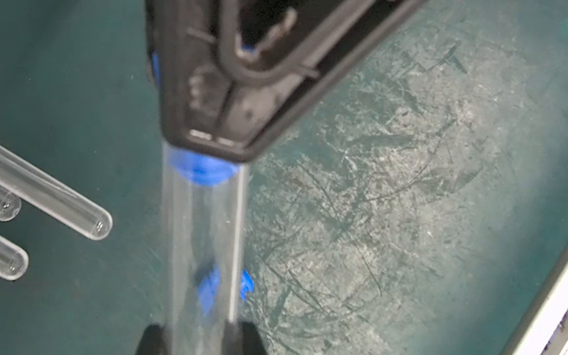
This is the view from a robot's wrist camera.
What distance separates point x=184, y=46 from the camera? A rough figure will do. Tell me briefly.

The estimated depth of point x=184, y=46 from the camera is 0.06 m.

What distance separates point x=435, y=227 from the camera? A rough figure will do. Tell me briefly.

The estimated depth of point x=435, y=227 from the camera is 0.23 m.

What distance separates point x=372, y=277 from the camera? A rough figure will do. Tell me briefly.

The estimated depth of point x=372, y=277 from the camera is 0.23 m.

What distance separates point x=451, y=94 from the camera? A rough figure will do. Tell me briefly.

The estimated depth of point x=451, y=94 from the camera is 0.23 m.

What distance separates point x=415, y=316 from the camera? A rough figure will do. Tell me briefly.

The estimated depth of point x=415, y=316 from the camera is 0.23 m.

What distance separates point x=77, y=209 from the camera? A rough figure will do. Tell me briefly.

The estimated depth of point x=77, y=209 from the camera is 0.19 m.

